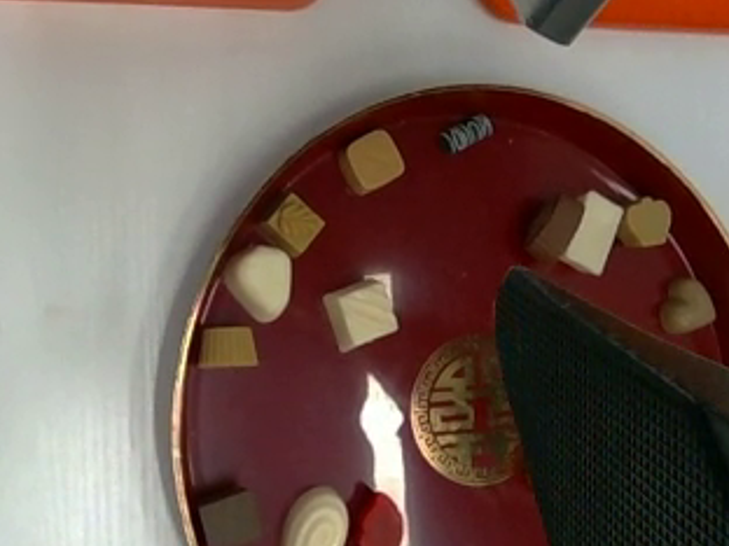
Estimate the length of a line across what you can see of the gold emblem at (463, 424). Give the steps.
True size ≈ 6.6 cm
Edge pixels: (443, 348), (479, 485)
Size in pixels = √((479 − 443)² + (485 − 348)²) = 142 px
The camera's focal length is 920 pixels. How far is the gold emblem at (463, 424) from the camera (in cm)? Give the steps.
Depth = focal length × true size ÷ size in pixels = 920 × 6.6 ÷ 142 = 42.8 cm
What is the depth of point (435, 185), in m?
0.437
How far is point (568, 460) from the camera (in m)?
0.121
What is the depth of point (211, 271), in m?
0.384
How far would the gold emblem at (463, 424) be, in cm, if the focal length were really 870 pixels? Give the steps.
Depth = focal length × true size ÷ size in pixels = 870 × 6.6 ÷ 142 = 40.4 cm
